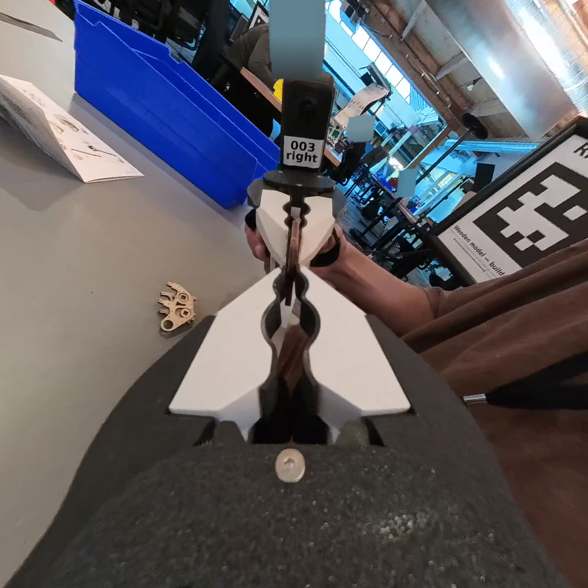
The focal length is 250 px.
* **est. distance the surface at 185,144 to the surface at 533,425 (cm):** 52.2
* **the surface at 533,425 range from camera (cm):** 20.0
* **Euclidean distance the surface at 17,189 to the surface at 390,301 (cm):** 42.8
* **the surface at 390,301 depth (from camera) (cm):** 37.1
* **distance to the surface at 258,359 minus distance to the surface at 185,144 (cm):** -29.9
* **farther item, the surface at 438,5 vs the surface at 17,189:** surface at 438,5
